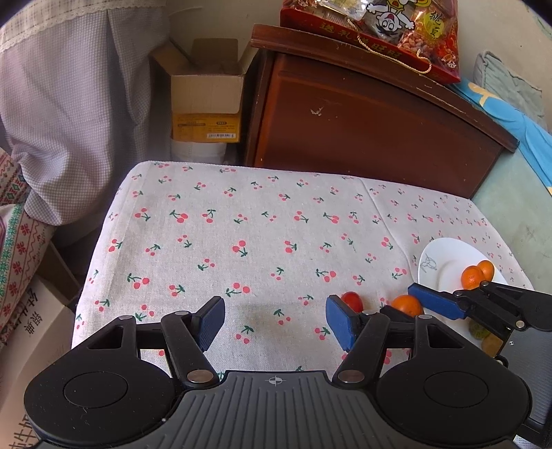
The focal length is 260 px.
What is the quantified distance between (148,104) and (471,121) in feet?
1.639

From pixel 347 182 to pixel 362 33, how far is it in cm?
31.5

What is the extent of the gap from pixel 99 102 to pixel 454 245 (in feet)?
1.675

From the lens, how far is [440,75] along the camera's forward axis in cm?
38.5

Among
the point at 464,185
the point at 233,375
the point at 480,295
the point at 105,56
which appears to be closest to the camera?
the point at 233,375

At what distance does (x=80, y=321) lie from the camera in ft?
0.461

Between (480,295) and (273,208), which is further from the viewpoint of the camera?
(273,208)

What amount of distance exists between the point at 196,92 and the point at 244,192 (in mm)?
235

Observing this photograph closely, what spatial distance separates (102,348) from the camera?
0.069 meters

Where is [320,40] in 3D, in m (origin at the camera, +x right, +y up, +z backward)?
(0.046, 0.208, -0.209)

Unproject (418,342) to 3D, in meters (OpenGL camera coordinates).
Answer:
(0.047, -0.035, -0.072)

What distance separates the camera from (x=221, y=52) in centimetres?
52.5

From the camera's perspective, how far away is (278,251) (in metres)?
0.225

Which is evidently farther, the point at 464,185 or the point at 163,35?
the point at 464,185

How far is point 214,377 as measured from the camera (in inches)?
2.38

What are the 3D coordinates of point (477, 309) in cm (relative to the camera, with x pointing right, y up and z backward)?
(15.0, -5.3, -14.4)

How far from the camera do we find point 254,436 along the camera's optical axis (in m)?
0.041

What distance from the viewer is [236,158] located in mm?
476

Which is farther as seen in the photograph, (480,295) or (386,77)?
(386,77)

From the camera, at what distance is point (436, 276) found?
9.18 inches

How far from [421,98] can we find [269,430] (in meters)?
0.370

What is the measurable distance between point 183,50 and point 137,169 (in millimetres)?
482

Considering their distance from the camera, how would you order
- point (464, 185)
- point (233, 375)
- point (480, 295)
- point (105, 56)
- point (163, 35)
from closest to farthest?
point (233, 375)
point (480, 295)
point (105, 56)
point (163, 35)
point (464, 185)
